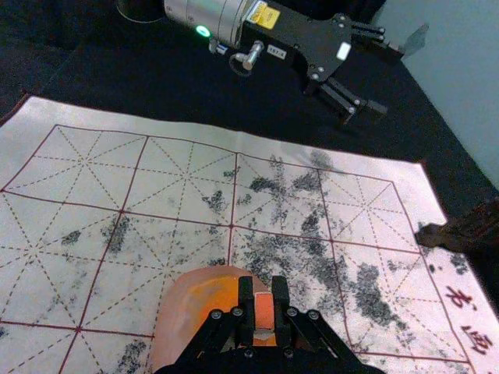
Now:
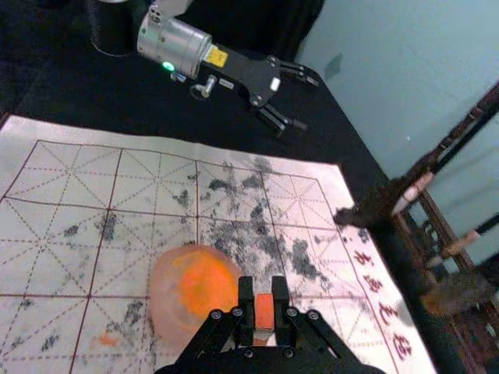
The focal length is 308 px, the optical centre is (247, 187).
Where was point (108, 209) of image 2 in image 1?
[121, 211]
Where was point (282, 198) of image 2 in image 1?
[345, 205]
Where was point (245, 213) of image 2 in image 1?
[294, 223]
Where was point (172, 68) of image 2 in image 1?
[208, 34]
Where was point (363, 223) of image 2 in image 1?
[460, 246]
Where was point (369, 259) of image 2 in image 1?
[470, 301]
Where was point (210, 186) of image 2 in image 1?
[252, 186]
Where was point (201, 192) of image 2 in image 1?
[239, 193]
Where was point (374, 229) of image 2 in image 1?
[476, 256]
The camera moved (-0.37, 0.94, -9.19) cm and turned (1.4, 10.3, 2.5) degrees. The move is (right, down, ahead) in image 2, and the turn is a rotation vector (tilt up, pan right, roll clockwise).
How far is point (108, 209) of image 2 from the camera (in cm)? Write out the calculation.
In image 1: (121, 211)
Lens distortion: small
With the camera's turn undone = (121, 211) rotated by (-1.4, -10.3, -2.5) degrees = (52, 229)
Shift in x = 52 - 108 = -56 px
Pixels from centre = 52 - 247 = -195 px
Depth = (focal length * move right - pixels from centre * move ahead) / shift = (308 * (-0.37) - (-195) * (-9.19)) / (-56) = (-113.96 - 1792.05) / (-56) = -1906.01 / (-56) = 34.0 cm
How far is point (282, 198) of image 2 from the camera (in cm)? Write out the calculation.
In image 1: (345, 205)
Lens distortion: small
With the camera's turn undone = (345, 205) rotated by (-1.4, -10.3, -2.5) degrees = (288, 209)
Shift in y = 209 - 198 = 11 px
Pixels from centre = 209 - 187 = 22 px
Depth = (focal length * move down - pixels from centre * move ahead) / shift = (308 * 0.94 - 22 * (-9.19)) / 11 = (289.52 - (-202.18)) / 11 = 491.7 / 11 = 44.7 cm
